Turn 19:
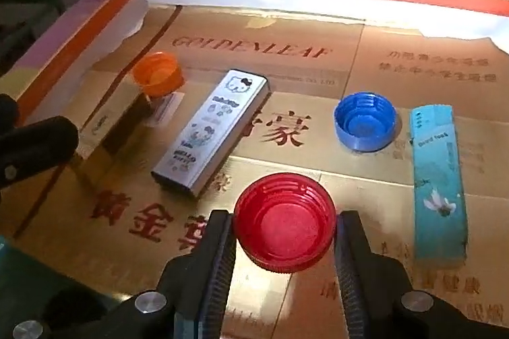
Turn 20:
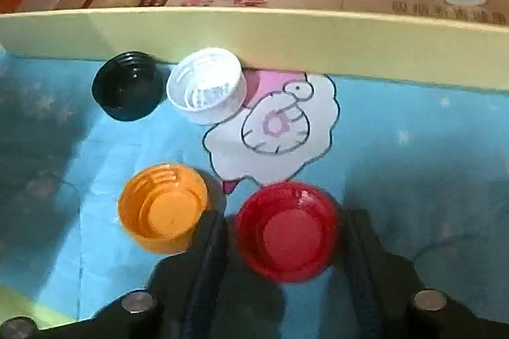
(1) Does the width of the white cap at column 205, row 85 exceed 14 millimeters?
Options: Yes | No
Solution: Yes
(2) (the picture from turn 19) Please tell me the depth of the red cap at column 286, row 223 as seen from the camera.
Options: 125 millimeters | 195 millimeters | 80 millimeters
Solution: 125 millimeters
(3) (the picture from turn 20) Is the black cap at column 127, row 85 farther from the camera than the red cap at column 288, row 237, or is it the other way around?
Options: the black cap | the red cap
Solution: the black cap
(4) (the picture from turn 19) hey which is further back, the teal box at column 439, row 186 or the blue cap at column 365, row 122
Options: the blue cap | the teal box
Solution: the blue cap
